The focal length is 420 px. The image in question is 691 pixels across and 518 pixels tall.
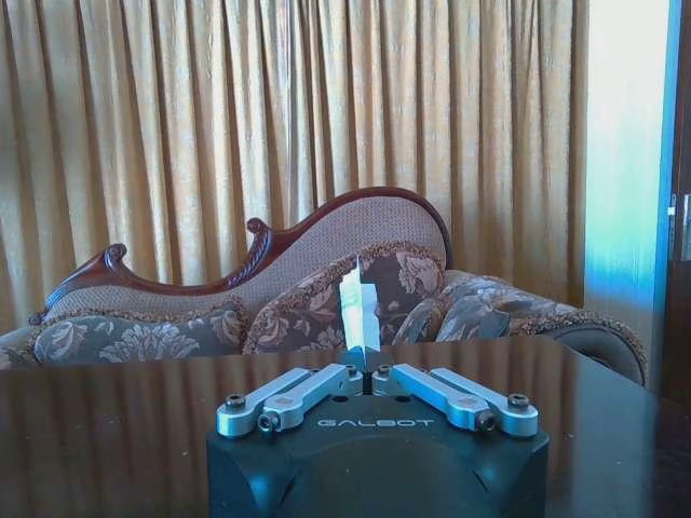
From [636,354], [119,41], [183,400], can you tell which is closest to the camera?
[183,400]

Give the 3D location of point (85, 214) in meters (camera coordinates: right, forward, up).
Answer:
(-1.313, 2.161, 0.244)

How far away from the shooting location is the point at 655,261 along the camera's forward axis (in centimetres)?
159.7

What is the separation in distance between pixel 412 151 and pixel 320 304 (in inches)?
47.68

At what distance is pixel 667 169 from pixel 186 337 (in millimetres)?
1826

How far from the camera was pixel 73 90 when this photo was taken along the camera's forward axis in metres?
2.077

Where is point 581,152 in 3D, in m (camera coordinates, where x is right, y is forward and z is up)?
(1.335, 2.329, 0.605)

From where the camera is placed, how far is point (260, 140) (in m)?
2.167

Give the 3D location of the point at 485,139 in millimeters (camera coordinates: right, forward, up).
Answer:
(804, 2344, 678)

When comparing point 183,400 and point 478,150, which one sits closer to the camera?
point 183,400

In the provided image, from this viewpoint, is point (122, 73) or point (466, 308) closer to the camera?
point (466, 308)

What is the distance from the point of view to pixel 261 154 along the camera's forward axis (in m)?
2.173

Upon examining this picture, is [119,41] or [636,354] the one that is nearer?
[636,354]

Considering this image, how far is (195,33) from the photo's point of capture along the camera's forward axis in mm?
2103

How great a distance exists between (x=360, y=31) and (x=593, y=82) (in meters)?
1.157

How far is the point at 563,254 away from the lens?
2.412 meters

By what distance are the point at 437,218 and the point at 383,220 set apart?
0.249 m

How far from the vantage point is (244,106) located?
2156 mm

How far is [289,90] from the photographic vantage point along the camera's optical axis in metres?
2.168

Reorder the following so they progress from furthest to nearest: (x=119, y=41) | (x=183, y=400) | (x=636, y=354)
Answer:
(x=119, y=41) > (x=636, y=354) > (x=183, y=400)

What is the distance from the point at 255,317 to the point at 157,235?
3.039 feet

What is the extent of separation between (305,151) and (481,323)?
1.527 metres

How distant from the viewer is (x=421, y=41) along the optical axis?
2.246m
